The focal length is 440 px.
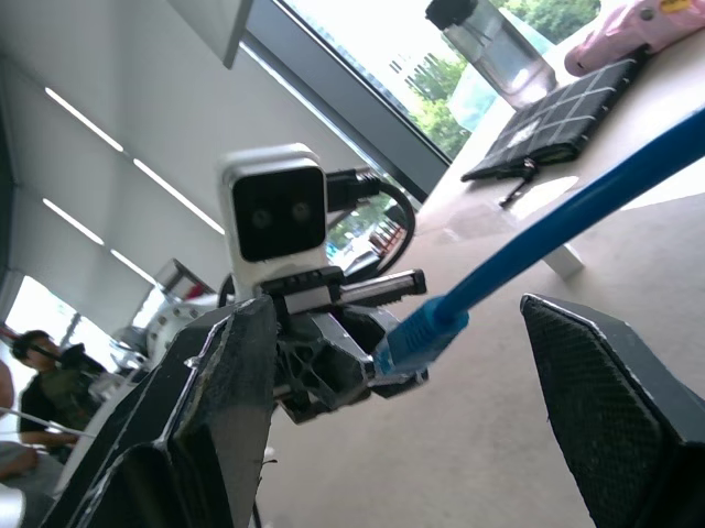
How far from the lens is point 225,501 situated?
63mm

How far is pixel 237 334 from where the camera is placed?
2.97 inches

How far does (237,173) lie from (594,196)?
0.447 feet

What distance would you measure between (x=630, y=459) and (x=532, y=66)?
60.1 cm

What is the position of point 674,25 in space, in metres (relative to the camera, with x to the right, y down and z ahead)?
(0.279, -0.203, 0.365)

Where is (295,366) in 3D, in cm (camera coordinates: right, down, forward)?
(-2.0, 4.2, 17.5)

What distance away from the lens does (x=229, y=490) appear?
0.064 m

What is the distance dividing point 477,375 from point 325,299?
12.7 cm

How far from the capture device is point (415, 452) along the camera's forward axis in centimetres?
27.3

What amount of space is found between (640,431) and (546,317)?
3.2 cm

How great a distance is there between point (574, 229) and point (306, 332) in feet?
0.387

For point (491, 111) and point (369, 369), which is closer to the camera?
point (369, 369)

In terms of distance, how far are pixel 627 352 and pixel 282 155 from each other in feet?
0.496

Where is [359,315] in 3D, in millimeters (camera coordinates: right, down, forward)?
(6, 22, 191)

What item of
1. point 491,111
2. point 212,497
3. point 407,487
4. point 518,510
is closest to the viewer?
point 212,497

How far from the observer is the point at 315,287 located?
0.195 metres

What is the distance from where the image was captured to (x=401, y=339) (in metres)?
0.105

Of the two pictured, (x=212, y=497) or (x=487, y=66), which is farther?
(x=487, y=66)

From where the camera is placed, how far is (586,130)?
1.263ft

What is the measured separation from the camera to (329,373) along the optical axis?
0.496ft

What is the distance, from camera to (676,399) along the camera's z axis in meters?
0.061

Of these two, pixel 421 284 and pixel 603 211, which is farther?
pixel 421 284

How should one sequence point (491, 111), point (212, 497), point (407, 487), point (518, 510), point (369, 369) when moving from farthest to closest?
1. point (491, 111)
2. point (407, 487)
3. point (518, 510)
4. point (369, 369)
5. point (212, 497)
